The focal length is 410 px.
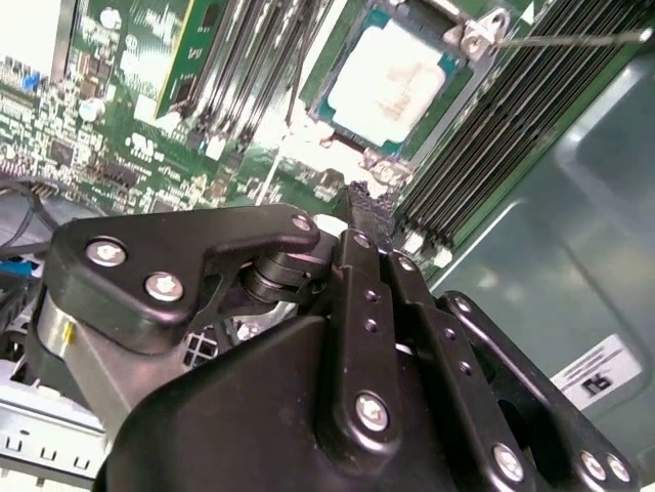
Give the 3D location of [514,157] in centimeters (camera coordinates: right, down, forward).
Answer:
(9.7, -4.4, 20.7)

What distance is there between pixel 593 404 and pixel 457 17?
0.158 m

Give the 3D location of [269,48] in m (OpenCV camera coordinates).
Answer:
(-0.025, -0.088, 0.181)

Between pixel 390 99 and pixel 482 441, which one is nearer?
pixel 482 441

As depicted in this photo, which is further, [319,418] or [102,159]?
[102,159]

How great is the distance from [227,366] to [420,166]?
17.1cm

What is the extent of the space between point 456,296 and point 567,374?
64mm

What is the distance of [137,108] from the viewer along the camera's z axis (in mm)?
201

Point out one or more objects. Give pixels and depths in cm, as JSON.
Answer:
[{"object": "green motherboard", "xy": [133, 133], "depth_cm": 20.8}, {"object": "cpu", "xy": [393, 77], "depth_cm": 18.1}]

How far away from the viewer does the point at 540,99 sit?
19.1 cm

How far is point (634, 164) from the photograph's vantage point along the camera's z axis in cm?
16.2

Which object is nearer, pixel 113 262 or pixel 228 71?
pixel 113 262

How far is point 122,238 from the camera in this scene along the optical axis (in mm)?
76

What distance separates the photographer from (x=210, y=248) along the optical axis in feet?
0.286

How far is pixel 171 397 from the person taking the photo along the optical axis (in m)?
0.058

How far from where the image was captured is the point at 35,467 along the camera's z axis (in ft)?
0.799

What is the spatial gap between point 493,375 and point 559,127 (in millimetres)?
151

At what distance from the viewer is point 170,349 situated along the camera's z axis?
72 millimetres
